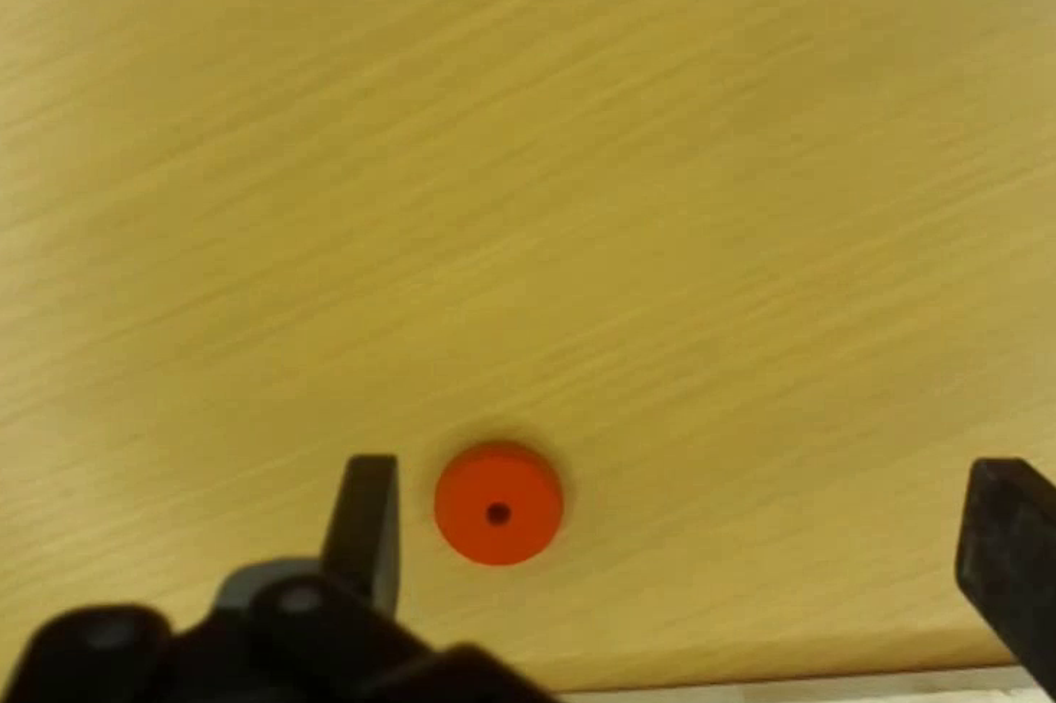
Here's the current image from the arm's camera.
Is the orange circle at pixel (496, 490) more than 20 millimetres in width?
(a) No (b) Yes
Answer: (b)
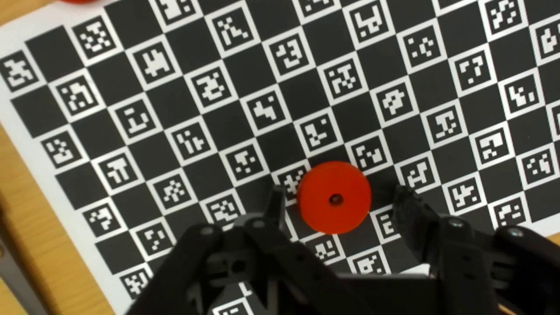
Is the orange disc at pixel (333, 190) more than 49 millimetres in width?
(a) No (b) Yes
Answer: (a)
